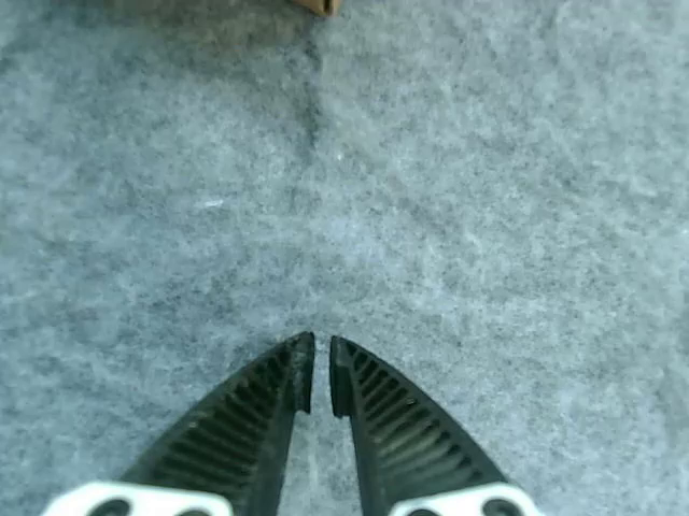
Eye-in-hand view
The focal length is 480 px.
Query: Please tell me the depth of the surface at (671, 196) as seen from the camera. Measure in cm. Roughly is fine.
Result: I'd say 15 cm.
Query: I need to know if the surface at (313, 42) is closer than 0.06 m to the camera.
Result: no
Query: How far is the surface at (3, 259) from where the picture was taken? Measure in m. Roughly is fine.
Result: Looks like 0.13 m.
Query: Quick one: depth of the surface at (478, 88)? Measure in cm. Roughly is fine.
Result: I'd estimate 15 cm.
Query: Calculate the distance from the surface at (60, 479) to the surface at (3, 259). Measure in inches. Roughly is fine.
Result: 2 in or so.
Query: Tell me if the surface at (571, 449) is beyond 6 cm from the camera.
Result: yes
